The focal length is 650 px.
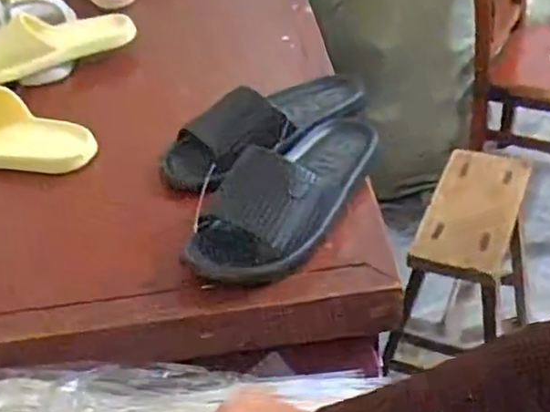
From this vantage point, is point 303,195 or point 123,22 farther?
point 123,22

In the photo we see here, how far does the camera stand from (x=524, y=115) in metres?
2.073

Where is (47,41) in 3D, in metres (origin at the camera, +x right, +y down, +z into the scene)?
(-0.333, -0.242, 0.971)

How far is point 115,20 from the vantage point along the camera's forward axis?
3.221 ft

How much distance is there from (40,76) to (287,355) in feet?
2.066

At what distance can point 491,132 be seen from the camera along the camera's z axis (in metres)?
1.935

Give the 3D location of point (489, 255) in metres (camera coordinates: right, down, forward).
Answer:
(0.387, 0.090, 1.171)

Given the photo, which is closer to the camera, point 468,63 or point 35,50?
point 35,50

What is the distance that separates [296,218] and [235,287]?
0.090m

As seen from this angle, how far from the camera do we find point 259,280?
0.624 meters

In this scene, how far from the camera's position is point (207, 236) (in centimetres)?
63.4

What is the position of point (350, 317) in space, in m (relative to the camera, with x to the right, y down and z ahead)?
(0.071, 0.105, 0.613)

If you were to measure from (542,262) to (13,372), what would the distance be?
4.761 ft

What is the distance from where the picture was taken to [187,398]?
60.4 centimetres

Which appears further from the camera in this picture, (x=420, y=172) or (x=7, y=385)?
(x=420, y=172)

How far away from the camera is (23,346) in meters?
0.595

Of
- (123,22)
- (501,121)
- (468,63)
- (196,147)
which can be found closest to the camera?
(196,147)

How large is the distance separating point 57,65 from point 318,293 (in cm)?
61.1

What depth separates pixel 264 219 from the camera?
0.628 meters

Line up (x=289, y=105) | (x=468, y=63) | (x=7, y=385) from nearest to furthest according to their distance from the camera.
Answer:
(x=7, y=385)
(x=289, y=105)
(x=468, y=63)

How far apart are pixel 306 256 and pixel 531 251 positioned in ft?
4.257

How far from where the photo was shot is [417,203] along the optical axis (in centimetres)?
202.5

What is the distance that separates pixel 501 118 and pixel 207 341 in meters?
1.524
